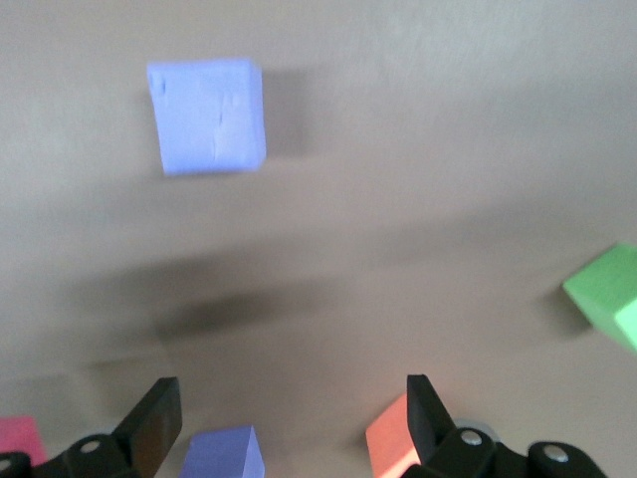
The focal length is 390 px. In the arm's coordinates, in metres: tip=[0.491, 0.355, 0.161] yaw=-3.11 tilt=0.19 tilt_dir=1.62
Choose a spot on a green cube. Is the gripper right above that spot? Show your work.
Green cube: pixel (606, 294)
Spot straight below the gripper: (304, 255)
Offset right in the picture ≈ 0.237 m
Offset up in the picture ≈ -0.027 m
Picture right, in the arm's axes = (cos(yaw), sin(yaw)) = (cos(-3.11), sin(-3.11)) = (-1.000, -0.032)
Picture up, in the arm's axes = (-sin(yaw), cos(yaw)) = (0.032, -1.000)
Move = offset right × picture right + offset up × picture up = 0.237 × (-1.000, -0.032) + (-0.027) × (0.032, -1.000) = (-0.238, 0.019) m
New position = tip + move = (0.491, 0.355) + (-0.238, 0.019) = (0.253, 0.374) m
Length of the move = √((-0.238)² + 0.019²) = 0.239 m
Lined up (within 0.02 m)? 0.239 ≥ 0.02, so no
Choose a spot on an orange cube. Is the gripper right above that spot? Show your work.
Orange cube: pixel (388, 443)
Spot straight below the gripper: (304, 255)
Offset right in the picture ≈ 0.072 m
Offset up in the picture ≈ -0.169 m
Picture right, in the arm's axes = (cos(yaw), sin(yaw)) = (cos(-3.11), sin(-3.11)) = (-1.000, -0.032)
Picture up, in the arm's axes = (-sin(yaw), cos(yaw)) = (0.032, -1.000)
Move = offset right × picture right + offset up × picture up = 0.072 × (-1.000, -0.032) + (-0.169) × (0.032, -1.000) = (-0.077, 0.167) m
New position = tip + move = (0.491, 0.355) + (-0.077, 0.167) = (0.414, 0.522) m
Length of the move = √((-0.077)² + 0.167²) = 0.184 m
Lined up (within 0.02 m)? 0.184 ≥ 0.02, so no
